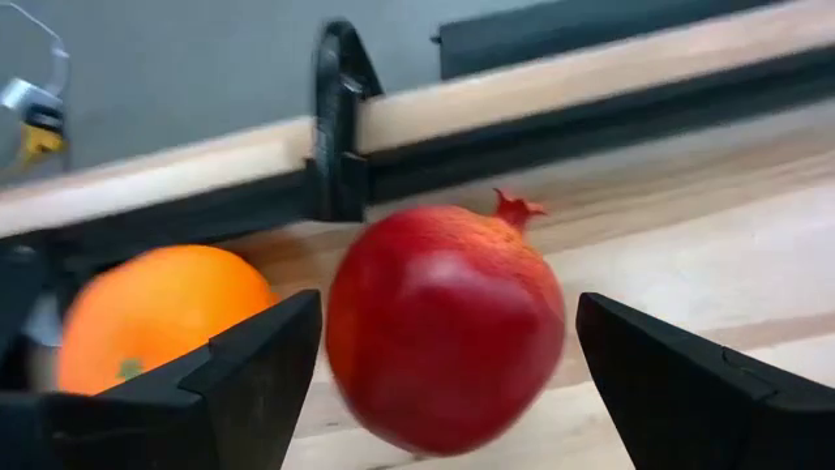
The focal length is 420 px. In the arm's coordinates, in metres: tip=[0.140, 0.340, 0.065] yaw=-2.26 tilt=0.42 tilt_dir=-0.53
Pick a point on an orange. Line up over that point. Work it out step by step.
Orange: at (149, 313)
Where the gripper would land: (459, 310)
Gap right in the image ≈ -0.101 m
Gap up in the image ≈ -0.004 m
Image right, in the arm's axes = (cos(yaw), sin(yaw)) = (cos(-2.26), sin(-2.26)) = (-0.636, -0.772)
Image up, in the arm's axes = (-sin(yaw), cos(yaw)) = (0.772, -0.636)
Move = gap right × image right + gap up × image up = -0.101 × (-0.636, -0.772) + (-0.004) × (0.772, -0.636) = (0.061, 0.081) m
New position = tip + move = (0.140, 0.340) + (0.061, 0.081) = (0.201, 0.421) m
Length of the move = √(0.061² + 0.081²) = 0.101 m
Lined up before moving (within 0.02 m)? 0.101 ≥ 0.02, so no
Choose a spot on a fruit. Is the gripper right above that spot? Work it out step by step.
Fruit: at (444, 341)
Where the gripper would land: (459, 310)
Gap right in the image ≈ -0.005 m
Gap up in the image ≈ -0.008 m
Image right, in the arm's axes = (cos(yaw), sin(yaw)) = (cos(-2.26), sin(-2.26)) = (-0.636, -0.772)
Image up, in the arm's axes = (-sin(yaw), cos(yaw)) = (0.772, -0.636)
Move = gap right × image right + gap up × image up = -0.005 × (-0.636, -0.772) + (-0.008) × (0.772, -0.636) = (-0.003, 0.009) m
New position = tip + move = (0.140, 0.340) + (-0.003, 0.009) = (0.137, 0.349) m
Length of the move = √((-0.003)² + 0.009²) = 0.009 m
Lined up (within 0.02 m)? 0.009 < 0.02, so yes
